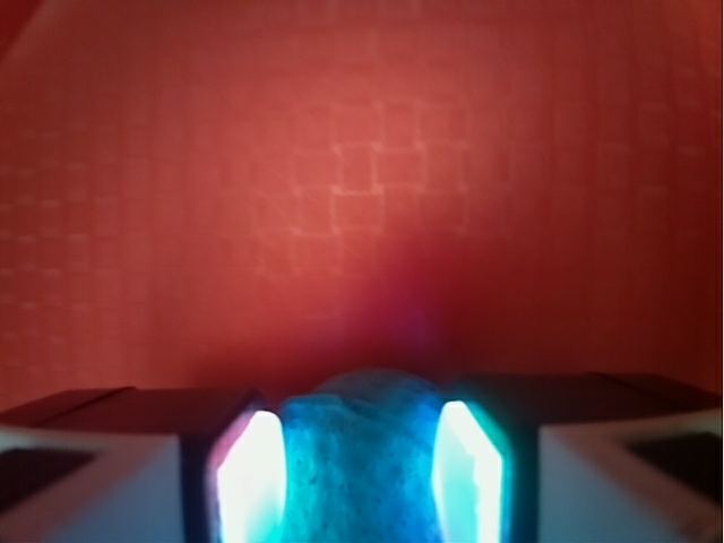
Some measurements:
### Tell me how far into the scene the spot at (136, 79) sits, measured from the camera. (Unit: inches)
Estimated at 3.1 inches.

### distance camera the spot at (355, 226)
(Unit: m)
0.079 meters from the camera.

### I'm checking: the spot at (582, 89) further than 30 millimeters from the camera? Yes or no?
yes

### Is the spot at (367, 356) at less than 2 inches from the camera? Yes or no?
no

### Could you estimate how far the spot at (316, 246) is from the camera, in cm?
About 8.0 centimeters from the camera.

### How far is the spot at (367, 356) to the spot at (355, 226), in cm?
Roughly 2.8 centimeters.

